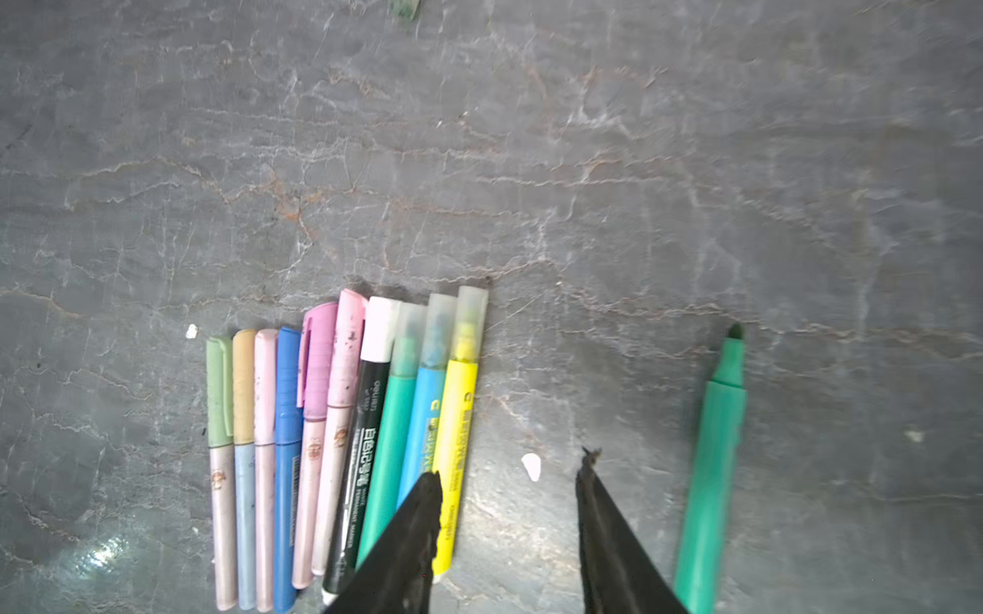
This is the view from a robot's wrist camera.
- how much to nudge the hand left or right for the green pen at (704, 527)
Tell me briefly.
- 8.5 cm right or so.
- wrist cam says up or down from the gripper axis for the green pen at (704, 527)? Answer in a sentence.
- Shift down, then it points at the green pen at (704, 527).
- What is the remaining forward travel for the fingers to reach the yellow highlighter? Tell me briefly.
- 9.5 cm more.
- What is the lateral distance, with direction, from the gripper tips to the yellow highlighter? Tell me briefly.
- Just about 1.3 cm left.
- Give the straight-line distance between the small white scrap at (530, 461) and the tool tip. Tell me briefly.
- Approximately 8.5 cm.
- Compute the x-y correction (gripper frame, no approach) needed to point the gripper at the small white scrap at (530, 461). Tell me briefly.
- Shift 1.5 cm right and 6.0 cm down.
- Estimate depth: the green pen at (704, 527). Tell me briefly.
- Roughly 14.6 cm from the viewpoint.
